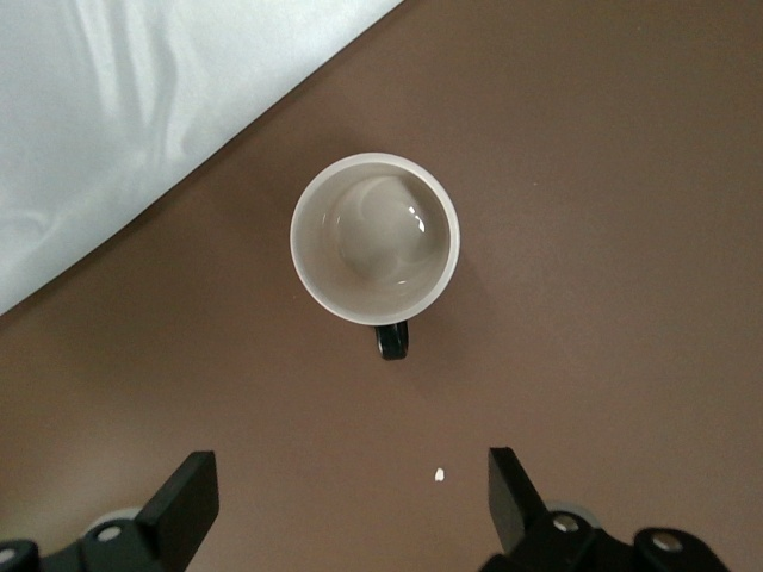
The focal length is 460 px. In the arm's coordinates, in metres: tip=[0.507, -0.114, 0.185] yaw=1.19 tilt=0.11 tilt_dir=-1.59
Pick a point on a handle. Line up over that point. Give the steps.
Handle: at (390, 336)
Where the gripper would land: (390, 337)
Gap right in the image ≈ 0.001 m
Gap up in the image ≈ 0.001 m
Image right, in the arm's axes = (cos(yaw), sin(yaw)) = (cos(1.19), sin(1.19)) = (0.372, 0.928)
Image up, in the arm's axes = (-sin(yaw), cos(yaw)) = (-0.928, 0.372)
Move = gap right × image right + gap up × image up = 0.001 × (0.372, 0.928) + 0.001 × (-0.928, 0.372) = (-0.001, 0.001) m
New position = tip + move = (0.507, -0.114) + (-0.001, 0.001) = (0.506, -0.113) m
Distance to move = √((-0.001)² + 0.001²) = 0.001 m
Lined up already (within 0.02 m)? 0.001 < 0.02, so yes
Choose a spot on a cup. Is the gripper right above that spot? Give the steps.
Cup: at (374, 241)
Where the gripper would land: (390, 337)
Gap right in the image ≈ -0.012 m
Gap up in the image ≈ 0.066 m
Image right, in the arm's axes = (cos(yaw), sin(yaw)) = (cos(1.19), sin(1.19)) = (0.372, 0.928)
Image up, in the arm's axes = (-sin(yaw), cos(yaw)) = (-0.928, 0.372)
Move = gap right × image right + gap up × image up = -0.012 × (0.372, 0.928) + 0.066 × (-0.928, 0.372) = (-0.066, 0.013) m
New position = tip + move = (0.507, -0.114) + (-0.066, 0.013) = (0.441, -0.101) m
Distance to move = √((-0.066)² + 0.013²) = 0.067 m
Lined up (within 0.02 m)? 0.067 ≥ 0.02, so no
